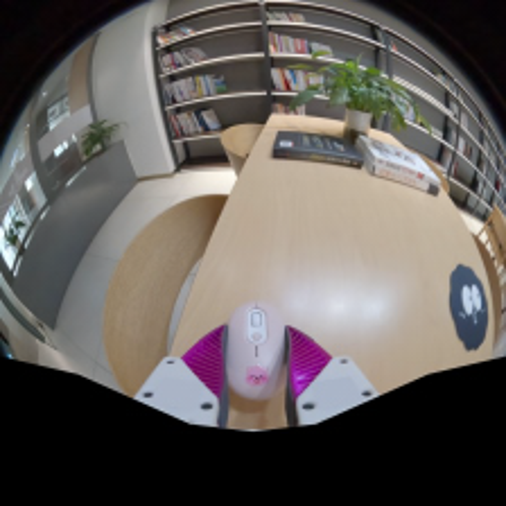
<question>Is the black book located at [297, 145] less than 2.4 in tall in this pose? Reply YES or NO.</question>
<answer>YES</answer>
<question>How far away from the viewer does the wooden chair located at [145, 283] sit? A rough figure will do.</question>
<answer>14 in</answer>
